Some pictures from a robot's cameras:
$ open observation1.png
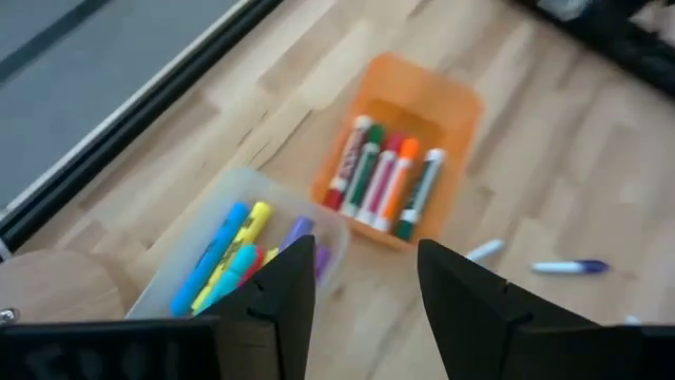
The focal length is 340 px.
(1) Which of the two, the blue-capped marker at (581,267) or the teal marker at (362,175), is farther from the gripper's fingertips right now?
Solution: blue-capped marker
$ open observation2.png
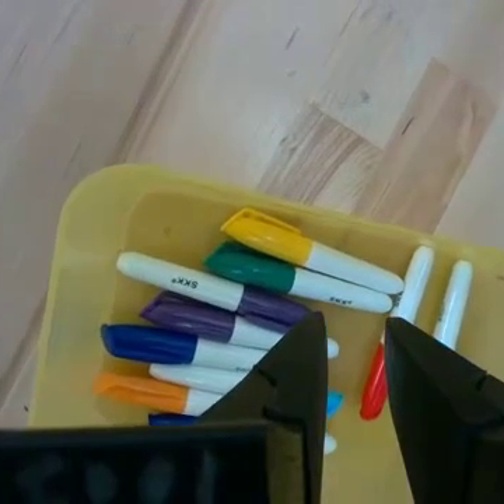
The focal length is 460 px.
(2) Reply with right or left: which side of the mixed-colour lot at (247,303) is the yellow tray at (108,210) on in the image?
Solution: left
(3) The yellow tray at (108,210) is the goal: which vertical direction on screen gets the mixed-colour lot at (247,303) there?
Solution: up
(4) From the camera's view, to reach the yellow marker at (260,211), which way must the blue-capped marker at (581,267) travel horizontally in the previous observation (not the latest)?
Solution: left
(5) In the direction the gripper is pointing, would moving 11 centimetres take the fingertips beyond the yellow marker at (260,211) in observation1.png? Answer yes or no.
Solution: No.
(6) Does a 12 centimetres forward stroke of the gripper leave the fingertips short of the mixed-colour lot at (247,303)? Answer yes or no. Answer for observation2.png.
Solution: No.
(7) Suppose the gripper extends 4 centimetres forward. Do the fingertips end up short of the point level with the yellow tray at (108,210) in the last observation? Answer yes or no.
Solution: Yes.
